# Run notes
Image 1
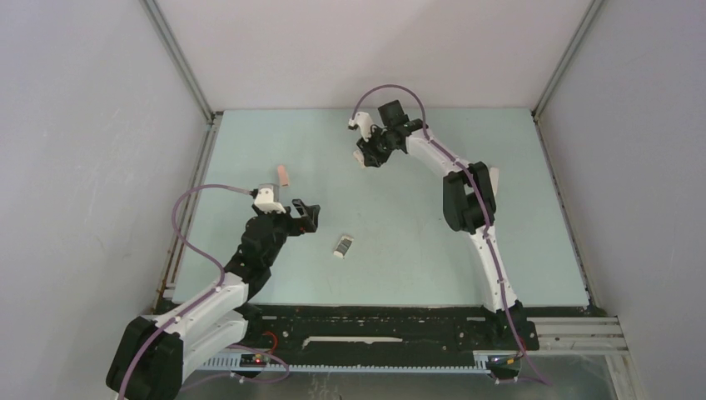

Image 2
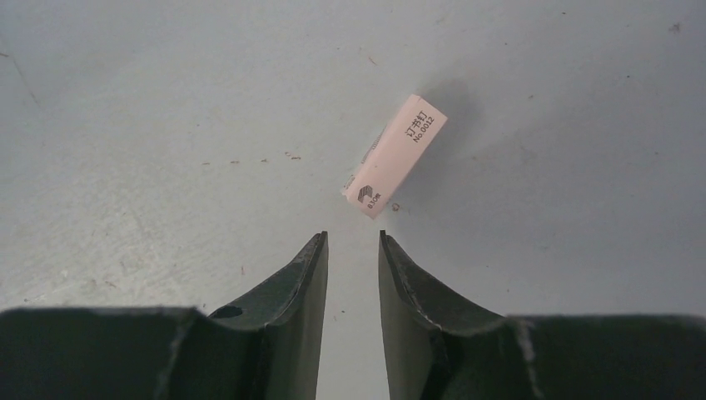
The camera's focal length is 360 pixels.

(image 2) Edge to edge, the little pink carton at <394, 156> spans 1.9 cm.
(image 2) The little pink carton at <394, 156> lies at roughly 15.3 cm from the camera.
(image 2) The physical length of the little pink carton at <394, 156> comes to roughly 5.2 cm.
